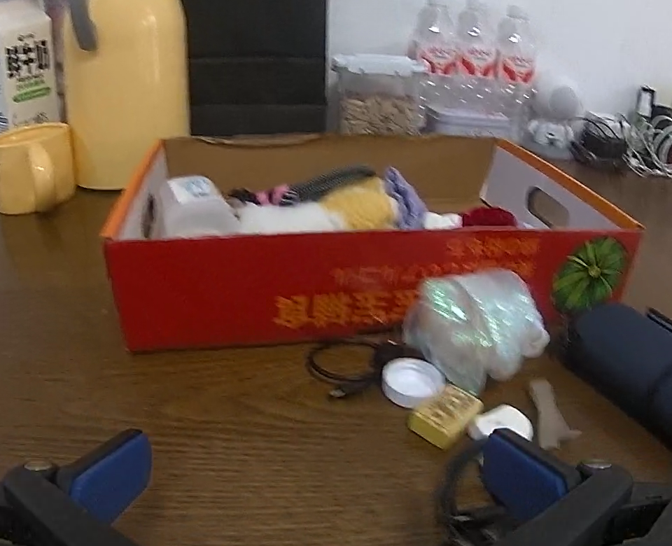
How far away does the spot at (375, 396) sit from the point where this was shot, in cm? I'd estimate 26.0 cm.
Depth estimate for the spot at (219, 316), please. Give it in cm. Looks like 27.6 cm.
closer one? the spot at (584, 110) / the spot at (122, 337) That would be the spot at (122, 337).
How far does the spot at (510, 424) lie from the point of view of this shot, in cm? Approximately 23.1 cm.
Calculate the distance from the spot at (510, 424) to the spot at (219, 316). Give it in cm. My estimate is 16.0 cm.
